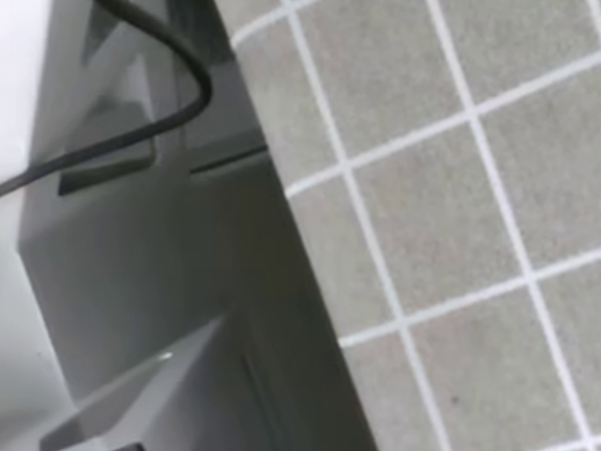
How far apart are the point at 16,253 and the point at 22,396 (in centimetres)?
5.0

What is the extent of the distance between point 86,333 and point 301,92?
17.0 centimetres

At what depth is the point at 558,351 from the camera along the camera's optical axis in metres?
0.229

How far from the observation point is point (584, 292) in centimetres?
22.6

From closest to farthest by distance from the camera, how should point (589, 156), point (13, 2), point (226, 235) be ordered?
1. point (589, 156)
2. point (13, 2)
3. point (226, 235)

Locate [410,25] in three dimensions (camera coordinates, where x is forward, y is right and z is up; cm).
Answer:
(23.4, 2.3, 4.2)

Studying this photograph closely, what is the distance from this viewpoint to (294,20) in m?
0.245

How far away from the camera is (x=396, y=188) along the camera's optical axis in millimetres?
239

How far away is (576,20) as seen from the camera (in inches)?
8.70

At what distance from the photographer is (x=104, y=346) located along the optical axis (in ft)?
1.258

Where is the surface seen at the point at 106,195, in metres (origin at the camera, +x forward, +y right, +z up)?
(0.381, -0.067, 0.010)

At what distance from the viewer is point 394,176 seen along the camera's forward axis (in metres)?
0.239

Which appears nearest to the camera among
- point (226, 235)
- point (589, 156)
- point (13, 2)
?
point (589, 156)

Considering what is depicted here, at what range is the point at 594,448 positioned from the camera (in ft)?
0.748

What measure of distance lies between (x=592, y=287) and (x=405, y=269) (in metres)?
0.040

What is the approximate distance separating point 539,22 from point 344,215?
5.8 centimetres

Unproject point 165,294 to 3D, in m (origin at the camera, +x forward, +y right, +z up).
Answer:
(0.391, -0.049, -0.025)

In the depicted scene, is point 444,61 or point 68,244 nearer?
point 444,61

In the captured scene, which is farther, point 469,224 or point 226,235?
point 226,235

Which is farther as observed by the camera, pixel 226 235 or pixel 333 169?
pixel 226 235

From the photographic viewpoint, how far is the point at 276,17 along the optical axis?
24.6 centimetres

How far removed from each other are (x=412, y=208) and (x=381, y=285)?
0.74 inches

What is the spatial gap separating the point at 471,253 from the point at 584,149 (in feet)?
0.104
